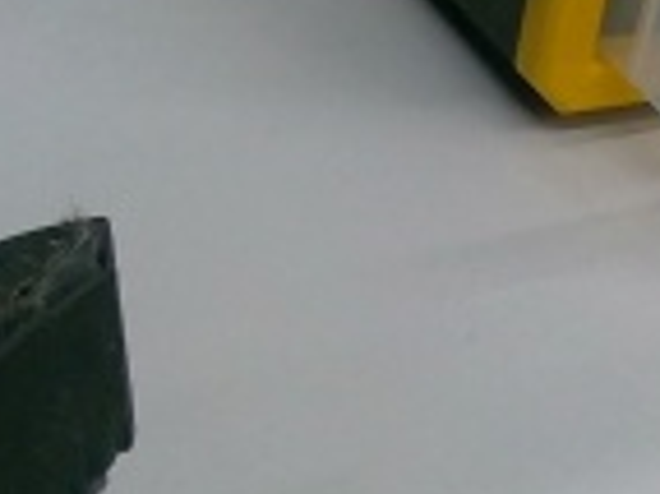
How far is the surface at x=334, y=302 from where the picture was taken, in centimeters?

24.6

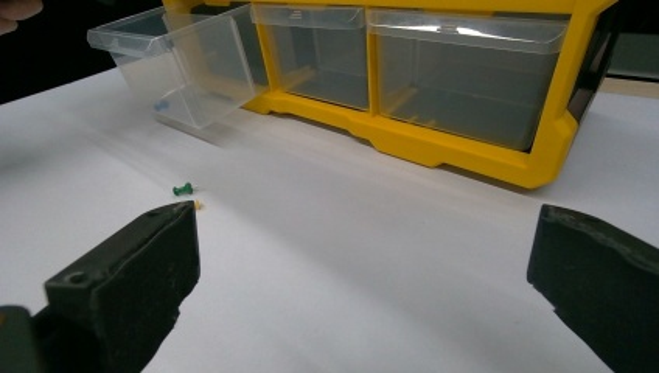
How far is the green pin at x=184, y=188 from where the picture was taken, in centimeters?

26.6

